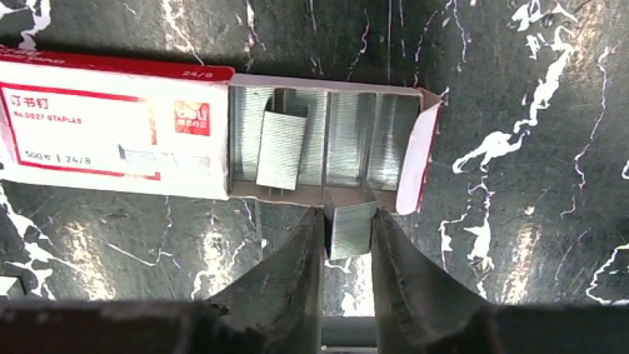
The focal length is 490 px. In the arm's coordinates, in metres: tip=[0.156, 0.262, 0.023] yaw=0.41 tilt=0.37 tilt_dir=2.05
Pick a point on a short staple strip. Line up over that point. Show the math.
Short staple strip: pixel (354, 228)
Going straight down, the gripper lands at: (350, 224)
Gap right in the picture ≈ 0.001 m
Gap up in the picture ≈ 0.003 m
Picture right, in the arm's axes = (cos(yaw), sin(yaw)) = (cos(0.41), sin(0.41)) = (0.917, 0.399)
Picture up, in the arm's axes = (-sin(yaw), cos(yaw)) = (-0.399, 0.917)
Move = gap right × picture right + gap up × picture up = 0.001 × (0.917, 0.399) + 0.003 × (-0.399, 0.917) = (0.000, 0.003) m
Target = tip + move = (0.156, 0.262) + (0.000, 0.003) = (0.156, 0.265) m
Length of the move = √(0.000² + 0.003²) = 0.003 m
Lined up to begin with (within 0.02 m)? 0.003 < 0.02, so yes
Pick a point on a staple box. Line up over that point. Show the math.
Staple box: pixel (101, 130)
Going straight down, the gripper lands at: (350, 224)
Gap right in the picture ≈ -0.070 m
Gap up in the picture ≈ 0.030 m
Picture right, in the arm's axes = (cos(yaw), sin(yaw)) = (cos(0.41), sin(0.41)) = (0.917, 0.399)
Picture up, in the arm's axes = (-sin(yaw), cos(yaw)) = (-0.399, 0.917)
Move = gap right × picture right + gap up × picture up = -0.070 × (0.917, 0.399) + 0.030 × (-0.399, 0.917) = (-0.076, 0.000) m
Target = tip + move = (0.156, 0.262) + (-0.076, 0.000) = (0.080, 0.262) m
Length of the move = √((-0.076)² + 0.000²) = 0.076 m
Lined up to begin with (within 0.02 m)? 0.076 ≥ 0.02, so no
